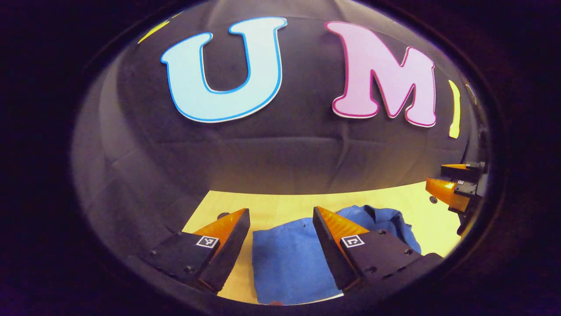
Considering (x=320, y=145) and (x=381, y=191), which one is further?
(x=381, y=191)

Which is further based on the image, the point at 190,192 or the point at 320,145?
the point at 190,192

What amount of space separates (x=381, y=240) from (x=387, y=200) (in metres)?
0.51

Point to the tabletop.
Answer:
(435, 226)

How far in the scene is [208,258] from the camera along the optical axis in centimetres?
5.5

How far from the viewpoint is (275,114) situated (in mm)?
268

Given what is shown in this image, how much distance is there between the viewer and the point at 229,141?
0.32m

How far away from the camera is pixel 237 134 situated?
0.30 m

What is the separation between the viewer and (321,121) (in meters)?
0.27

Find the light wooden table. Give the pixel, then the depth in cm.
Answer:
[280,206], 43.8 cm

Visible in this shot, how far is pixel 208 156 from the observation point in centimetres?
35.3

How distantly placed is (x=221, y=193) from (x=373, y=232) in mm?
509

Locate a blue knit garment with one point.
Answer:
[285, 259]

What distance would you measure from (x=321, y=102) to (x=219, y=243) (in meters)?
0.29

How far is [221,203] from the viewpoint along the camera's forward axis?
1.481 feet

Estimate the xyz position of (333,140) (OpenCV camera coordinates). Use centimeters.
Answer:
(12.1, -5.5, 30.2)

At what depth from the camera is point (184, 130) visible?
0.30 meters

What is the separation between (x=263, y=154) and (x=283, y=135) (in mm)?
76

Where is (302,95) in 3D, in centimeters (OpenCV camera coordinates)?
(4.2, -14.6, 23.9)
